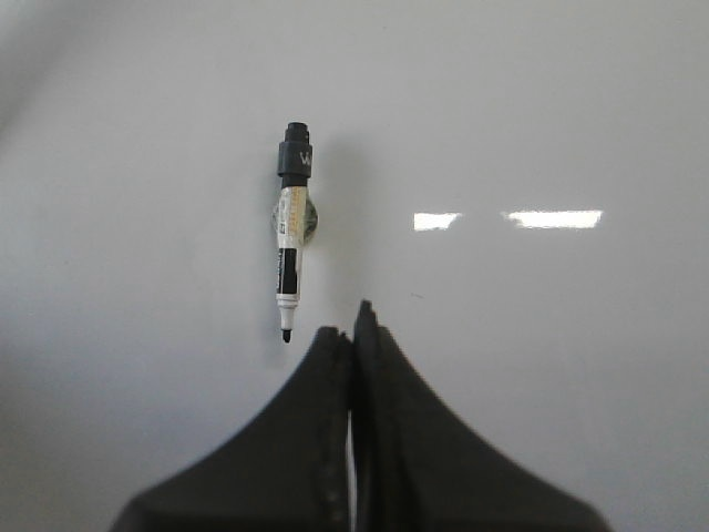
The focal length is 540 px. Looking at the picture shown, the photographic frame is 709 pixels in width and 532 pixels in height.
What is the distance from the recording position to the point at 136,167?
0.373 metres

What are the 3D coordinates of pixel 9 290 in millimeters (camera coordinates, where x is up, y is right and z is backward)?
(-33, -233, -368)

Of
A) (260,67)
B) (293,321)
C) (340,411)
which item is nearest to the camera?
(340,411)

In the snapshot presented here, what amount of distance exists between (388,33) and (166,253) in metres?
0.212

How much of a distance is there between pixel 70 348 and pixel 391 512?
1.163 ft

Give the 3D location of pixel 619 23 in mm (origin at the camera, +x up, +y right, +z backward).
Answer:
(145, 177, -366)

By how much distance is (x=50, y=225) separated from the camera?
0.371 metres

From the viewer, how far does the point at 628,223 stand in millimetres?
356

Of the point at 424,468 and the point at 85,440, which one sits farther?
the point at 85,440

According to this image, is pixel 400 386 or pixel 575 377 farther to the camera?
pixel 575 377

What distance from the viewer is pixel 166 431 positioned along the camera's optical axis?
359 mm

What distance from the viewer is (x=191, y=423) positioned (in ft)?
1.178

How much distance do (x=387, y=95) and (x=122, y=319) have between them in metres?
0.233

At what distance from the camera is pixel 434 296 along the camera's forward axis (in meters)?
0.360

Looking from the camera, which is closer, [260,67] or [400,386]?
[400,386]

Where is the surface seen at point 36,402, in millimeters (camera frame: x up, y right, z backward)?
(-107, -211, -362)

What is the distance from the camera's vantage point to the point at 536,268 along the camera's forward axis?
0.357m

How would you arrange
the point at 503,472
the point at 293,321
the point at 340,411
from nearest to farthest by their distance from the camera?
1. the point at 503,472
2. the point at 340,411
3. the point at 293,321

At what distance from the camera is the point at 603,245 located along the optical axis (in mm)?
356

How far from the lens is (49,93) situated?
379 millimetres

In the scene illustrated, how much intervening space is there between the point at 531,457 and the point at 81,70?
1.303ft

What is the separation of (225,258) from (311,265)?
58 mm

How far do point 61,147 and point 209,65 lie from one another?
0.116m
